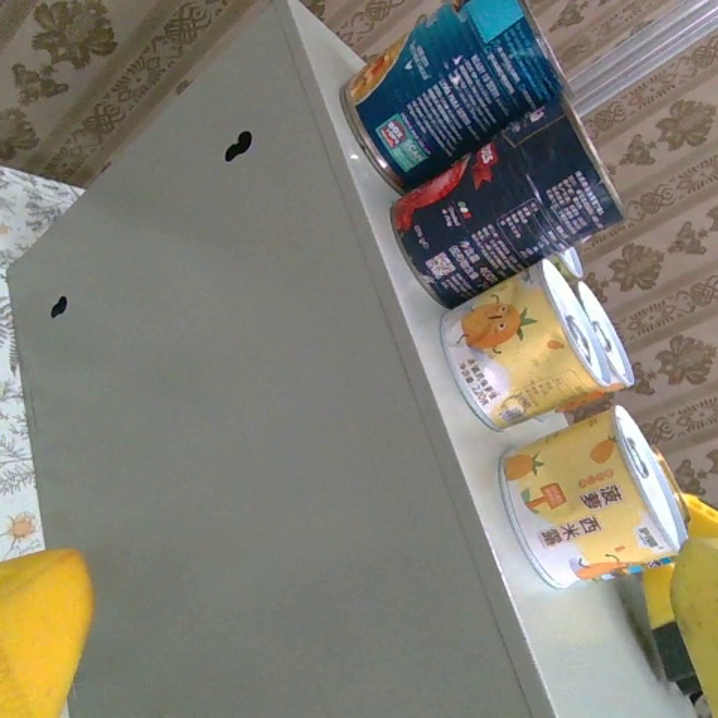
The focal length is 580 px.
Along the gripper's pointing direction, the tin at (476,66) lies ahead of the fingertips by 27.1 cm.
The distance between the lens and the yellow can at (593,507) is 26.6 cm.
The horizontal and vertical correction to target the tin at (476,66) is 5.3 cm to the right and 7.8 cm up.
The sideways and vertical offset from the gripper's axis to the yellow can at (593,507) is 10.0 cm to the right and 10.5 cm down.
